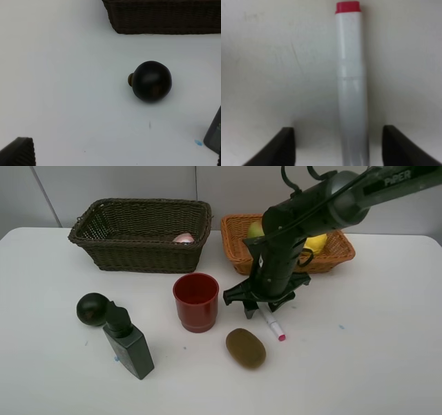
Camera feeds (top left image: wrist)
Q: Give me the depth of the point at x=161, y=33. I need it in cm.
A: Close to 50.2 centimetres.
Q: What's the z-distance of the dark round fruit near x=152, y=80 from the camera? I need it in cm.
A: Maybe 36.9 centimetres.
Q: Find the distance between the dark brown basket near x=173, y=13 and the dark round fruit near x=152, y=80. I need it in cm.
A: Roughly 16.3 centimetres.
